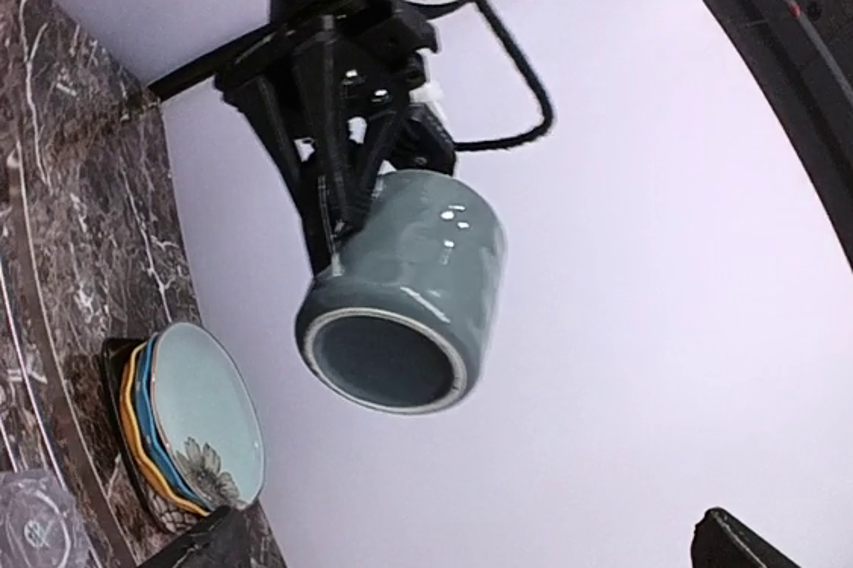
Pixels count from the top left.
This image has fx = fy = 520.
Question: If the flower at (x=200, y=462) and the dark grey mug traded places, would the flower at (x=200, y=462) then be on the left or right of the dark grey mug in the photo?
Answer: Right

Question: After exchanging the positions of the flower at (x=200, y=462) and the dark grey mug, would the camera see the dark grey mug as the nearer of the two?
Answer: No

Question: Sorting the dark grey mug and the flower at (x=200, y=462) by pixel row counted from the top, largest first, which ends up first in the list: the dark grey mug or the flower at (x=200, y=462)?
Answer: The flower

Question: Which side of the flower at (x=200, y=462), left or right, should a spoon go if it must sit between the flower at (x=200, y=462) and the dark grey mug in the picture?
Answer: Right

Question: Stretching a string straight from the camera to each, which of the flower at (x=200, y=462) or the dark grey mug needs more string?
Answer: The flower

